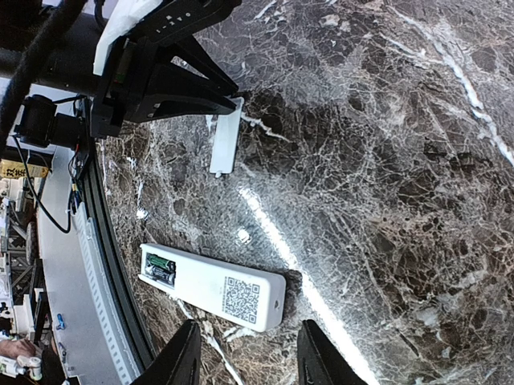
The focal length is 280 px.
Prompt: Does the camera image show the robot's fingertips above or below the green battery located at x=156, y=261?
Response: Below

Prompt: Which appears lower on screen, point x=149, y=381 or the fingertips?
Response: Point x=149, y=381

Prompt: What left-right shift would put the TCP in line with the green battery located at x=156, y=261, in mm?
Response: Left: 82 mm

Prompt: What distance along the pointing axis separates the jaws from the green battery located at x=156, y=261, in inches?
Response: About 4.6 in

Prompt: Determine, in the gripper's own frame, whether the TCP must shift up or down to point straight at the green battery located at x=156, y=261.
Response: Down

